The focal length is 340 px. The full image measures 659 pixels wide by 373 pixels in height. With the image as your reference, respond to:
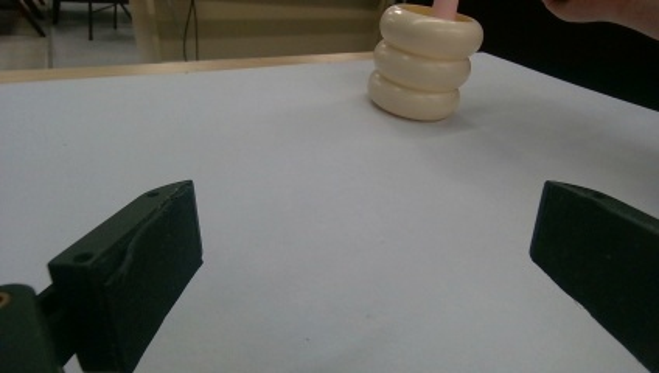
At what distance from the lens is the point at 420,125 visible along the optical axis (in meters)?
0.356

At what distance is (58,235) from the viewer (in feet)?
0.581

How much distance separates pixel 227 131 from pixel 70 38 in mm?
3083

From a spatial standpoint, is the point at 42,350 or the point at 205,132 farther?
the point at 205,132

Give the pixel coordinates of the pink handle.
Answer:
(443, 6)

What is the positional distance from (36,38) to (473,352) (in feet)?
10.943

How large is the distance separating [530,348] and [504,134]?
264mm

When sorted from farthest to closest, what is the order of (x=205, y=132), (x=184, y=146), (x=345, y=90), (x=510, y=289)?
1. (x=345, y=90)
2. (x=205, y=132)
3. (x=184, y=146)
4. (x=510, y=289)

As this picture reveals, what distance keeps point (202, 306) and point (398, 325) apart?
0.093 m

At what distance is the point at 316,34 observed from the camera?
162.4cm

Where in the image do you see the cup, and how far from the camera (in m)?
(425,64), 0.323 m

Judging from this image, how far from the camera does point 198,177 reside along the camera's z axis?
23.3cm

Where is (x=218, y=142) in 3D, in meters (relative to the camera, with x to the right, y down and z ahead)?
(-0.090, -0.036, 0.274)

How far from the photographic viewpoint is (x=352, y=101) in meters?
0.381

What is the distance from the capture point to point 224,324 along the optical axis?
0.151 metres

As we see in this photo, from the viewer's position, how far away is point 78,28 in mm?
2705

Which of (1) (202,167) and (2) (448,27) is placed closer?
(1) (202,167)

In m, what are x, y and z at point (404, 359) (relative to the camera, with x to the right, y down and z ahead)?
(0.033, 0.076, 0.148)

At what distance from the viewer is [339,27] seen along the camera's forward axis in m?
1.654
